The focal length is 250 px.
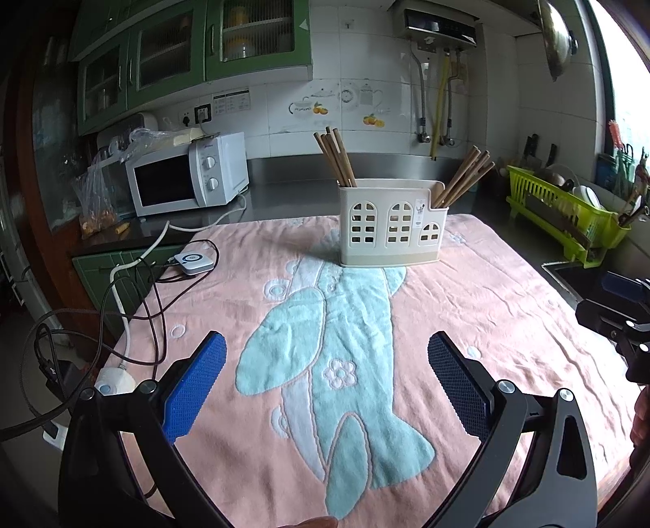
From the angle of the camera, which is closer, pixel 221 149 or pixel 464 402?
pixel 464 402

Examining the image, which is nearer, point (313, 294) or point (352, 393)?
point (352, 393)

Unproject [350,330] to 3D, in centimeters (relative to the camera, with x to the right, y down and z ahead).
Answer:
(3.0, 8.7, 31.4)

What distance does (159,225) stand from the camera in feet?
2.403

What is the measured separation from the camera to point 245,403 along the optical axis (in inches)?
8.79

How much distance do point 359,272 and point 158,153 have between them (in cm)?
81.9

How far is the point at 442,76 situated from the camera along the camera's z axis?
0.817 metres

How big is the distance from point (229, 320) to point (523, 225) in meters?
0.906

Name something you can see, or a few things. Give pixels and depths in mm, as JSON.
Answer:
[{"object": "pink towel", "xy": [467, 309], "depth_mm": 331}]

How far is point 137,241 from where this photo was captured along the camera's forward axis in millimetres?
658

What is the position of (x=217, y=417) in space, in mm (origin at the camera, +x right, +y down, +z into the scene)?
(-114, 160, 205)

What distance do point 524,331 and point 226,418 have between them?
40.6cm

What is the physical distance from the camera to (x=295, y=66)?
61.9 cm

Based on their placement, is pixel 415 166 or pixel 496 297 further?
pixel 415 166

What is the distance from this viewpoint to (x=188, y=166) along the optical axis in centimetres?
71.9

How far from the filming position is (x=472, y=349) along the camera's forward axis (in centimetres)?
27.1

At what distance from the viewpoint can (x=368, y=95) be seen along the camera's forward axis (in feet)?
3.085

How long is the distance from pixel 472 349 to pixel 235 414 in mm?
290
